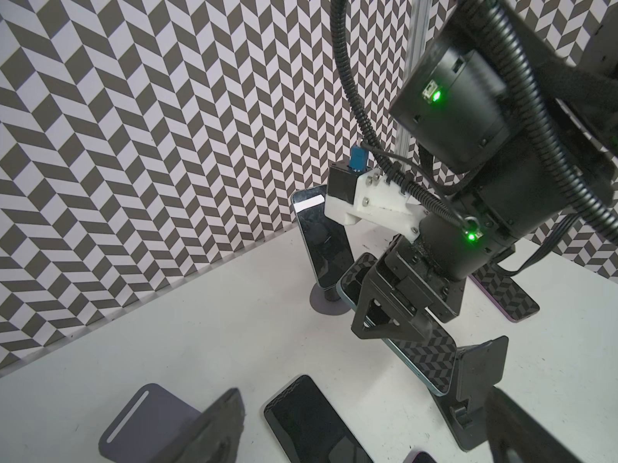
Between pixel x=237, y=432 and pixel x=608, y=433, the nearer to the camera turns out to be pixel x=237, y=432.
A straight line from pixel x=193, y=111 to pixel x=608, y=433 would be 73 cm long.
Measured from the camera, pixel x=56, y=410 is 39 cm away.
